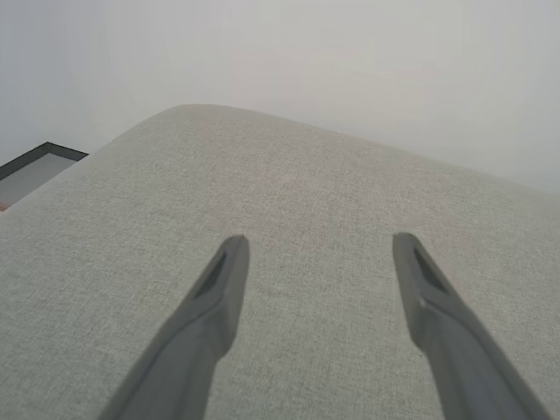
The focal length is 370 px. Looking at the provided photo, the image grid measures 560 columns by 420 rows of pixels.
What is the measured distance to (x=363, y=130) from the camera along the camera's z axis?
2.179ft

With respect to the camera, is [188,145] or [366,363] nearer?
[366,363]

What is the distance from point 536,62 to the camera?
51.7 cm

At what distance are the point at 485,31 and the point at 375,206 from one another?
398 mm

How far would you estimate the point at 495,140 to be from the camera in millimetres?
614

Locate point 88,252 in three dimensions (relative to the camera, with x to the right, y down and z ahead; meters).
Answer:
(-0.138, 0.030, 0.282)

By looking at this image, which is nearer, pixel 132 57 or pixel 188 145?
pixel 188 145

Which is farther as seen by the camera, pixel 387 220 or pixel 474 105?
pixel 474 105

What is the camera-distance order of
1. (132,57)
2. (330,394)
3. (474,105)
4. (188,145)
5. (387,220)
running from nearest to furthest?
1. (330,394)
2. (387,220)
3. (188,145)
4. (474,105)
5. (132,57)

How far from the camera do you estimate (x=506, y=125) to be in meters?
0.592

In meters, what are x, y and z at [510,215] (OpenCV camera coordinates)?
(0.233, 0.007, 0.345)

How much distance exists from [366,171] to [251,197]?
5.25 inches

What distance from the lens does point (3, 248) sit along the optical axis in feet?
0.946

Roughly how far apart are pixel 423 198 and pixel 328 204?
0.336 ft

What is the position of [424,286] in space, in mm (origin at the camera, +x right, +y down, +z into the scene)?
(32, 17, 79)

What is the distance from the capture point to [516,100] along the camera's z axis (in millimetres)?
560

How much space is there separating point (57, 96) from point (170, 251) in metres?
0.698

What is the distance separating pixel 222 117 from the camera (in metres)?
0.473

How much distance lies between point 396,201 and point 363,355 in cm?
16.4

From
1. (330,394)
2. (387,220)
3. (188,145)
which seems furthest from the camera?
(188,145)

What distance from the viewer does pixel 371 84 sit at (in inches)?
24.05

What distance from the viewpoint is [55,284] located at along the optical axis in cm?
26.2

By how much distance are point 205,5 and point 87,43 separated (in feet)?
0.892
